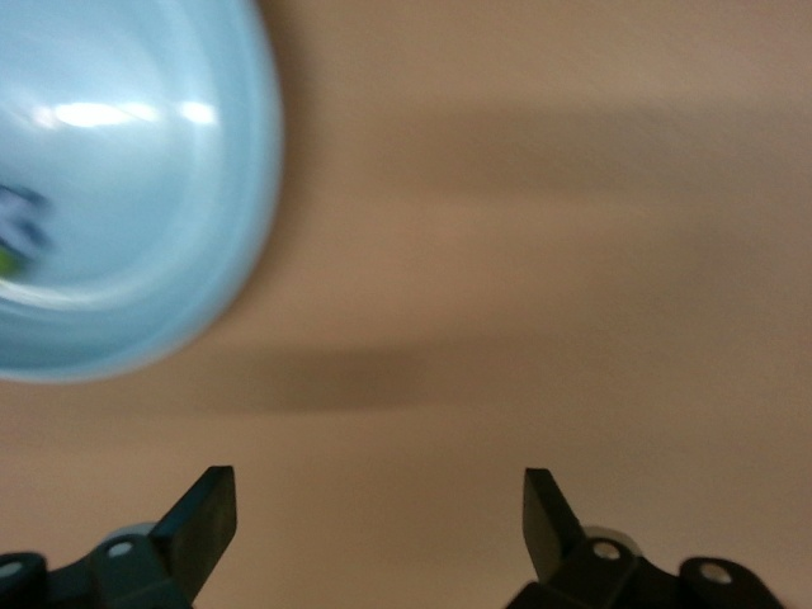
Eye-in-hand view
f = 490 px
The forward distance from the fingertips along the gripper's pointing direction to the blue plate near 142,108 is 0.029 m.
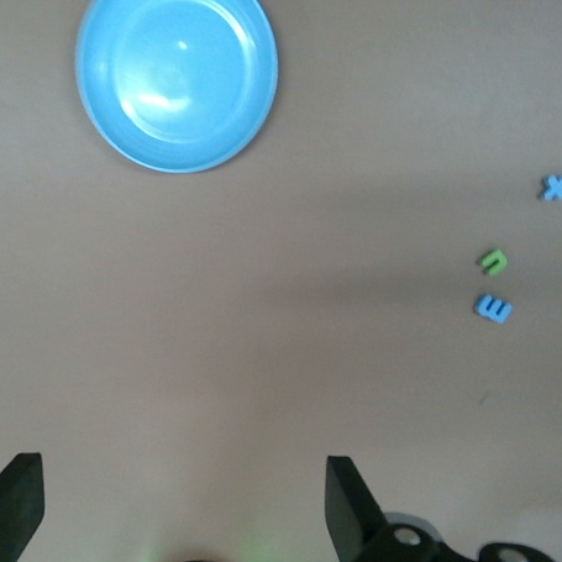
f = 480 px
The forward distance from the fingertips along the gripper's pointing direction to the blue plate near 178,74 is 0.357 m.
